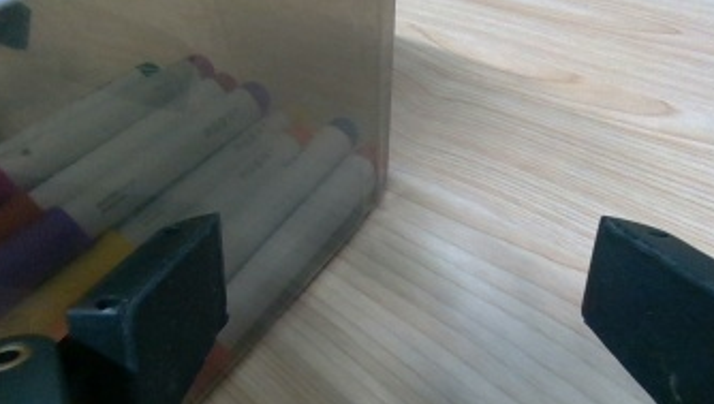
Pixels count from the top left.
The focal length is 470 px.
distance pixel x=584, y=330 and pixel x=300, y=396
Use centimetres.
8.8 centimetres
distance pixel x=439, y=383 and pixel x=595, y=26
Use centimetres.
21.0 centimetres
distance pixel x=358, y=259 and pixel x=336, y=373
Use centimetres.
4.2 centimetres
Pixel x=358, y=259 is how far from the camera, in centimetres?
16.6 centimetres
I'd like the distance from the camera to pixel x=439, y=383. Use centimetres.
13.4 centimetres
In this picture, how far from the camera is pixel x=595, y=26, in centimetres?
24.6 centimetres
